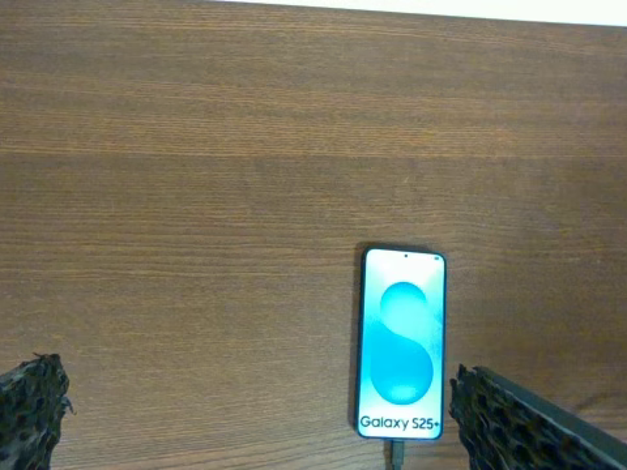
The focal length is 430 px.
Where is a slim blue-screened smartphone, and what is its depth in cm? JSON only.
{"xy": [404, 273], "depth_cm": 37.0}
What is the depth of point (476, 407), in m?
0.09
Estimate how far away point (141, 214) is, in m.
0.36
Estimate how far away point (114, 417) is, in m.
0.33
